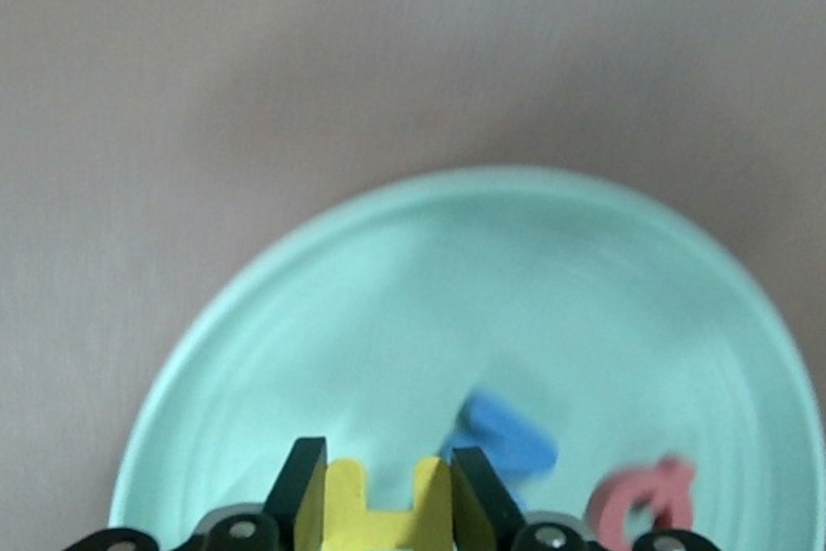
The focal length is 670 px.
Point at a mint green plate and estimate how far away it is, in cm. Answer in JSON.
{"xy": [554, 290], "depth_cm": 20.2}
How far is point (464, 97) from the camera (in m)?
0.199
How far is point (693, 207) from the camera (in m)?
0.216
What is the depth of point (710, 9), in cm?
21.5
